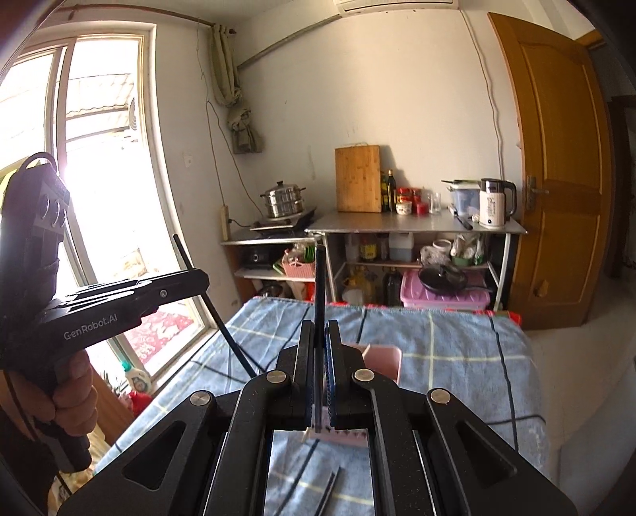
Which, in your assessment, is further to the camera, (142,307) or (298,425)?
(142,307)

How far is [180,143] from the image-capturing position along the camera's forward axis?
1.208m

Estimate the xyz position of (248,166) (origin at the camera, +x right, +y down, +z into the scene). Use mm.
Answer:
(-537, -794, 1769)

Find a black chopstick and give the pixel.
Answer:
(320, 278)

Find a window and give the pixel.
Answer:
(99, 199)

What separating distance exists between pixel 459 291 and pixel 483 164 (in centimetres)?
83.2

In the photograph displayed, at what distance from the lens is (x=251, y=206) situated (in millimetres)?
1844

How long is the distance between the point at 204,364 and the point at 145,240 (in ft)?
11.541

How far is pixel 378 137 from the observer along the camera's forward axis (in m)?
1.406

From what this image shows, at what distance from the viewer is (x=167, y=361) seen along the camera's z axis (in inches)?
51.53

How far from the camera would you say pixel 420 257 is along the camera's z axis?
150.0 cm

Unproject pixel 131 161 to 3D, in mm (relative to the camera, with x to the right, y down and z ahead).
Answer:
(-2295, -1309, 2188)

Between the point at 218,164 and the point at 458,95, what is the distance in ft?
5.492

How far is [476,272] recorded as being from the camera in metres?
1.337

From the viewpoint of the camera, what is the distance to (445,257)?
54.60 inches

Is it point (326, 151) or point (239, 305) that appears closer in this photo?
point (326, 151)

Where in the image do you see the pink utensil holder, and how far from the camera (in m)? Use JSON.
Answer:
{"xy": [384, 359], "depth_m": 0.325}

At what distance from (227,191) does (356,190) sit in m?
0.898

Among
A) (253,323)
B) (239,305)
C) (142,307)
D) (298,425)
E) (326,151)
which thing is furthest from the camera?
(239,305)

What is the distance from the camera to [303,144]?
161.2 cm
